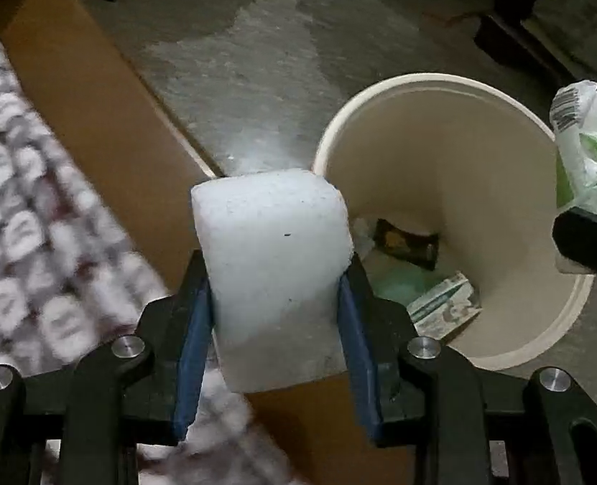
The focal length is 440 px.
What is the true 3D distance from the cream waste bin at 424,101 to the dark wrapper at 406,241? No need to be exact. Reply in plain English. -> They're about 22 cm apart.
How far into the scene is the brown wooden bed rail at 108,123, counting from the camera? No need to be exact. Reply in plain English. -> Estimated at 22 cm.
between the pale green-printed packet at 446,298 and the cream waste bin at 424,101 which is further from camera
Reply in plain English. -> It's the pale green-printed packet.
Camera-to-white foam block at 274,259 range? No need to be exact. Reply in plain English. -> 10 cm or so.
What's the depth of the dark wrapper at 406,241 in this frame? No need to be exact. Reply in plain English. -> It's about 57 cm away.
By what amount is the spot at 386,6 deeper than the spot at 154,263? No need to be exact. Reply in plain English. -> Roughly 74 cm farther from the camera.
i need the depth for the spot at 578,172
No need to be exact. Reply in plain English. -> The spot at 578,172 sits about 13 cm away.
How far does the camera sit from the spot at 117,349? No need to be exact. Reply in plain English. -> The camera is 8 cm from the spot at 117,349.
